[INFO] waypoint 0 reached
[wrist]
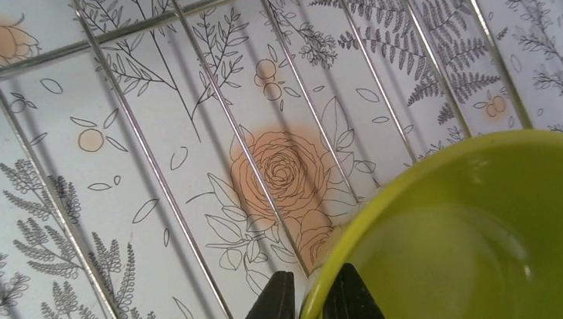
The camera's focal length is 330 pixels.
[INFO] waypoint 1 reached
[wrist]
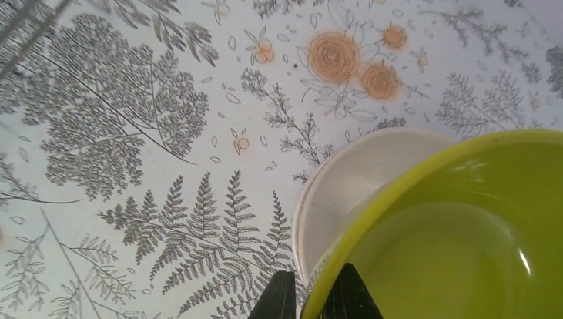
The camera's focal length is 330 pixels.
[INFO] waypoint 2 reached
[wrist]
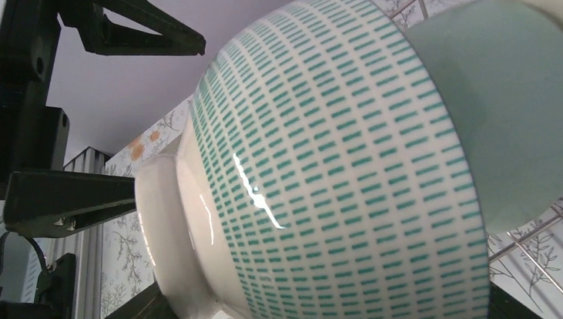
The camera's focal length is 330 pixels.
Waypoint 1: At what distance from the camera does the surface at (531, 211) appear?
124 millimeters
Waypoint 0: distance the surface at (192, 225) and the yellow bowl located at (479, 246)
119 millimeters
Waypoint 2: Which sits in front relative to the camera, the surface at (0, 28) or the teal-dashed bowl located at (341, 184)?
the teal-dashed bowl located at (341, 184)
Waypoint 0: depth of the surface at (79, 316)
127 millimeters
